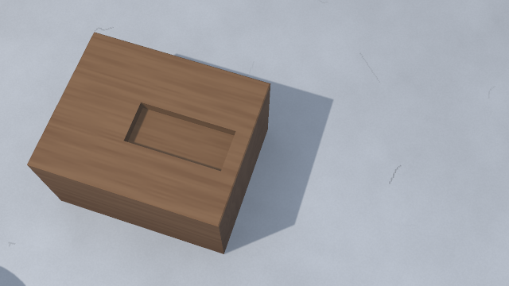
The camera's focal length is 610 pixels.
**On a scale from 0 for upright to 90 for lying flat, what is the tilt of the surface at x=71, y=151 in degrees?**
90

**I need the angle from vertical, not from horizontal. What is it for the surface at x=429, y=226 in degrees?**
90

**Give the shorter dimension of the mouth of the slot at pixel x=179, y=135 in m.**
0.02

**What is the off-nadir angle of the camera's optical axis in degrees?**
23

